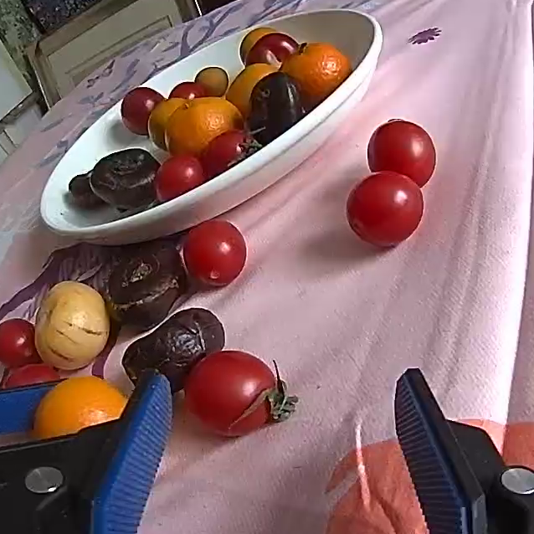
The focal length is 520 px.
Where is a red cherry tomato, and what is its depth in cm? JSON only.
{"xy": [232, 392], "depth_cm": 15.8}
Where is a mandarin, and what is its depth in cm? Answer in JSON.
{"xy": [77, 407], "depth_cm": 16.3}
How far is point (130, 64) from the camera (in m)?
0.689
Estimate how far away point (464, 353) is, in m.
0.151
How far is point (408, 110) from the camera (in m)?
0.274
